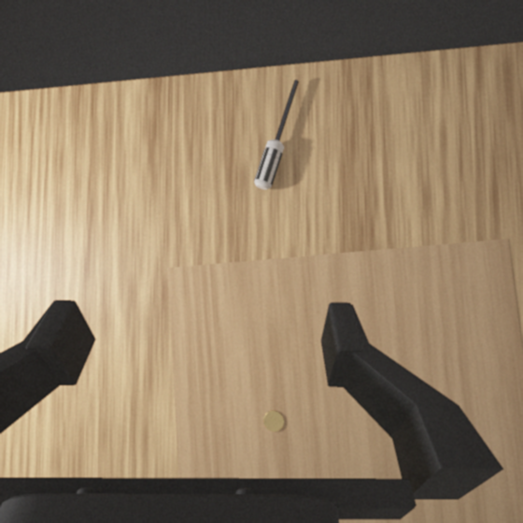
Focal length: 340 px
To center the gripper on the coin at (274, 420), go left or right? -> right
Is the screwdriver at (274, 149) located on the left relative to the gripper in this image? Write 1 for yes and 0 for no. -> 0
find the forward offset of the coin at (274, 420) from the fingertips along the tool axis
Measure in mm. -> 65
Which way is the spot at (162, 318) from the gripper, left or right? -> left
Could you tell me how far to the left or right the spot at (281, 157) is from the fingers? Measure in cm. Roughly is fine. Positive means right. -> +4
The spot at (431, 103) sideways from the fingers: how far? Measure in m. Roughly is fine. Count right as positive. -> +0.19
